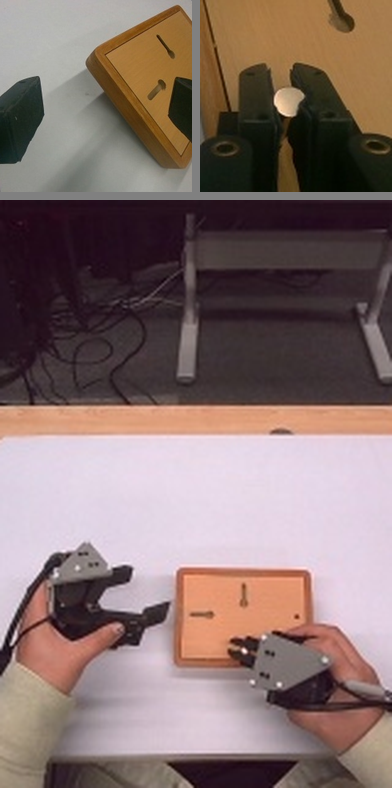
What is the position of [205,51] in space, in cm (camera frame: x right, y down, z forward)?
(-3.0, -1.5, 11.1)

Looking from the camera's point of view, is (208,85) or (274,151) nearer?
(274,151)

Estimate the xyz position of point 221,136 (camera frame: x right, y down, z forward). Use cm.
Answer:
(-1.6, 0.8, 7.2)

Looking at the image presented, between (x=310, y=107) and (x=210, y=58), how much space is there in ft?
0.155

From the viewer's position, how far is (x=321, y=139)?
75 mm

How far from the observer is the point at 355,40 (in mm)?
122

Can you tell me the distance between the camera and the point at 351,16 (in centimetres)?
12.8

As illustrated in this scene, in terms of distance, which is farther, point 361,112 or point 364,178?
point 361,112

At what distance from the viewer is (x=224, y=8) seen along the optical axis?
0.373 feet

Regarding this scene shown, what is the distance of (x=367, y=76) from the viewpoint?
0.115 m

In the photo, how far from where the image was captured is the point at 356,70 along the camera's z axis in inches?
4.54

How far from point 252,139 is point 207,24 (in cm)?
5.1

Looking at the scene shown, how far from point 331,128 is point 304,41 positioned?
48 mm

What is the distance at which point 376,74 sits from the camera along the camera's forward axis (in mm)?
116

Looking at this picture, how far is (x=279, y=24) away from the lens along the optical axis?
4.59 inches

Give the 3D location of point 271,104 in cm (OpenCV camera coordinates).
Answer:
(-0.6, 0.2, 8.0)

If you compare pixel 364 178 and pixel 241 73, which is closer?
pixel 364 178

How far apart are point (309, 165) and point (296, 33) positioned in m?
0.053

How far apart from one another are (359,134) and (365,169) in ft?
0.041

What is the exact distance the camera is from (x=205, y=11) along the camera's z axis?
0.111 meters
